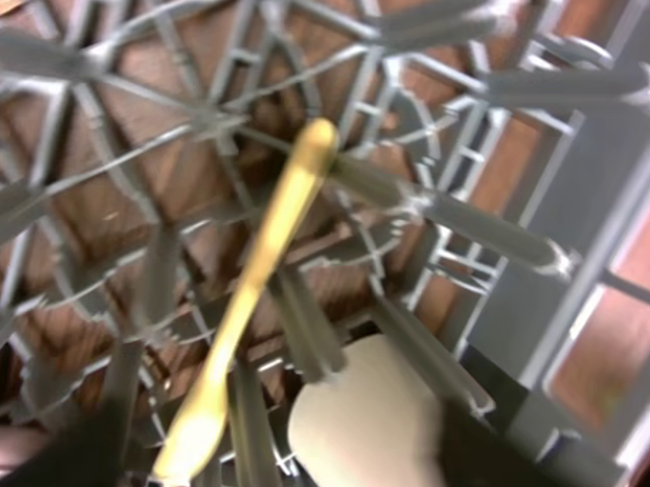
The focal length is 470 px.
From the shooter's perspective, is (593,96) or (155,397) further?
(155,397)

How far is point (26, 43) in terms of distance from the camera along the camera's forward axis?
110 millimetres

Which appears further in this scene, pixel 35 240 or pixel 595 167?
pixel 595 167

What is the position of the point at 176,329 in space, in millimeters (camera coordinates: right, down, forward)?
(-67, 39, 203)

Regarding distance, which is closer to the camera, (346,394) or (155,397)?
(346,394)

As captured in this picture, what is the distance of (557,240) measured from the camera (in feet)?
0.687

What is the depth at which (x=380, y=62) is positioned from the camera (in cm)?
19.1

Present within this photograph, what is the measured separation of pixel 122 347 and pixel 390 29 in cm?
16.7

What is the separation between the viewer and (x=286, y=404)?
229 millimetres

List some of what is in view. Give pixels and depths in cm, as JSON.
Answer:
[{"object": "white cup", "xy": [363, 422], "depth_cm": 17.6}, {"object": "spoon", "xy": [249, 297], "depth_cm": 18.3}]

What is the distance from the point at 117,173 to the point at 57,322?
0.075 metres

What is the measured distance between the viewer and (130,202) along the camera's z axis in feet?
0.612

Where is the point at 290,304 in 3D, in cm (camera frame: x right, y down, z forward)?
(-1.3, 2.2, 16.5)

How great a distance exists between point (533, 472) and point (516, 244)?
100 millimetres

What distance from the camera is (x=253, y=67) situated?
0.179 meters

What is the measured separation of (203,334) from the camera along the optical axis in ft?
0.652

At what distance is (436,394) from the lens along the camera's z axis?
0.547 ft

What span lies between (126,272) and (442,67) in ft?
0.523
